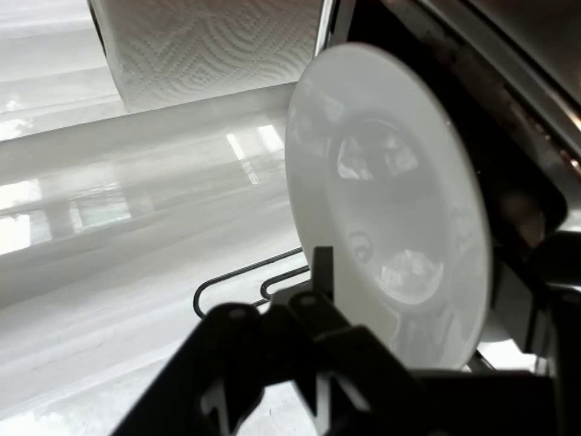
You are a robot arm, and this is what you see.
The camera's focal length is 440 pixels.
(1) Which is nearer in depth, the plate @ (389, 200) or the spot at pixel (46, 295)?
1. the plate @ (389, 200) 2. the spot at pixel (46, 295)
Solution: 1.
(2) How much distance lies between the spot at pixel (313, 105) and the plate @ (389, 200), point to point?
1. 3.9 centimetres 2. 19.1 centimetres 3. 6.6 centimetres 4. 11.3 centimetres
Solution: 3.
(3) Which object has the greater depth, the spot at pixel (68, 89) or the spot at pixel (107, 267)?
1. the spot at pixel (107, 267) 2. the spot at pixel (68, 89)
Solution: 2.
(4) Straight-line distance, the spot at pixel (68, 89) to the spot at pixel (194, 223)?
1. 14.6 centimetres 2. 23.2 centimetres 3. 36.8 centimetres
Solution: 3.
